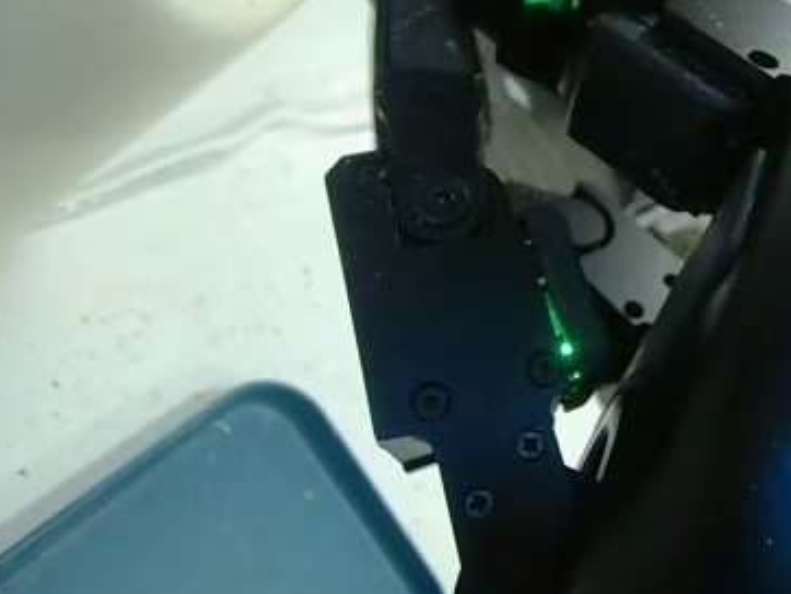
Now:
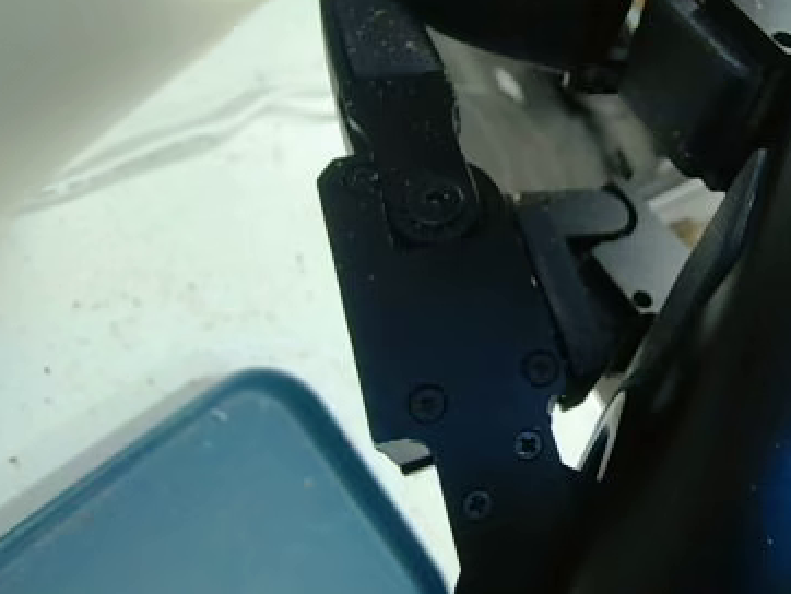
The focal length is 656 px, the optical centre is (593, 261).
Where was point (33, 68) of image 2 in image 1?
[45, 99]
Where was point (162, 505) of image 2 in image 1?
[167, 517]
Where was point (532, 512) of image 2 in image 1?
on the gripper
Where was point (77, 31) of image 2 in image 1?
[87, 64]
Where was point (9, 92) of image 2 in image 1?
[22, 121]
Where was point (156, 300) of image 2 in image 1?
[163, 314]
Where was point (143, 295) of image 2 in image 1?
[150, 309]
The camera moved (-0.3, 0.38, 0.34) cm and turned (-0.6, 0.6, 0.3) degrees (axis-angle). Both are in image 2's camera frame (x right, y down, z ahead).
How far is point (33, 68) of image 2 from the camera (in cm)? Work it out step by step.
Match in image 1: (45, 99)
Lens distortion: small
Without the rotation = (45, 99) rotated by (0.6, -0.6, -0.3) degrees = (31, 93)
Shift in y = 93 - 68 = 25 px
Pixels from centre = 93 - 261 = -168 px
Depth = (focal length * move down - pixels from centre * move ahead) / shift = (656 * 0.38 - (-168) * 0.34) / 25 = (249.28 - (-57.12)) / 25 = 306.4 / 25 = 12.3 cm
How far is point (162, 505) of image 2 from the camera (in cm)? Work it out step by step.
Match in image 1: (167, 517)
Lens distortion: small
Without the rotation = (167, 517) rotated by (0.6, -0.6, -0.3) degrees = (160, 513)
Shift in y = 513 - 505 = 8 px, too small to triangulate
Estimated depth ~ 22.0 cm
